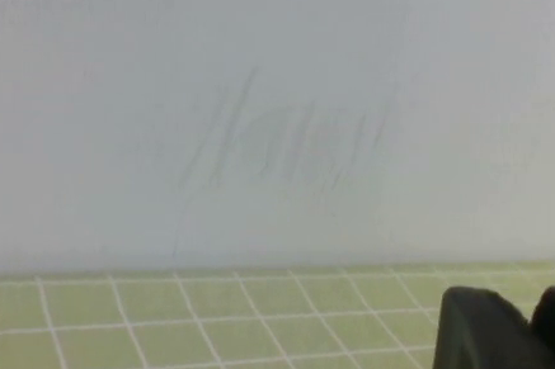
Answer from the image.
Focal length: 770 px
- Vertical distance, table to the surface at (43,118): 10.9 centimeters.
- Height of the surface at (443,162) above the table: 9.1 centimeters.
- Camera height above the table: 31.0 centimeters.
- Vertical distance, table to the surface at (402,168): 8.5 centimeters.
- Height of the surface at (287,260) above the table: 0.0 centimeters.
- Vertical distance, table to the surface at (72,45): 15.6 centimeters.
